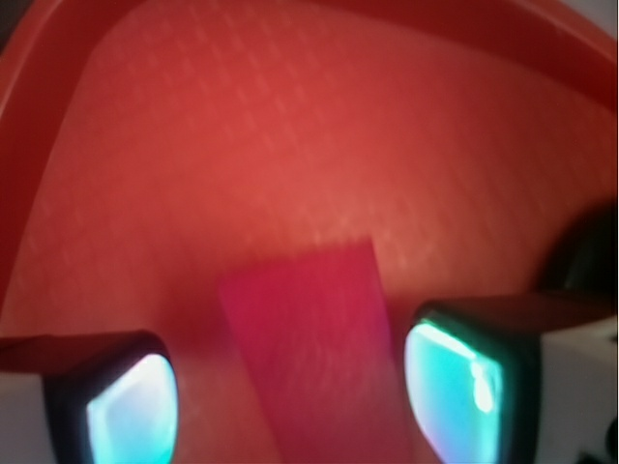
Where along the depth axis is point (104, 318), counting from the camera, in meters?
The depth is 0.098 meters.
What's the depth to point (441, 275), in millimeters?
Approximately 101 millimeters.
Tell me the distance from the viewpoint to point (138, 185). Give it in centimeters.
It's about 10.2 centimeters away.
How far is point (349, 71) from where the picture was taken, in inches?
It's 4.2 inches away.
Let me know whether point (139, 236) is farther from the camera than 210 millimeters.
no
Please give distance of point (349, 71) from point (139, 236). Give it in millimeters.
88 millimeters or so.
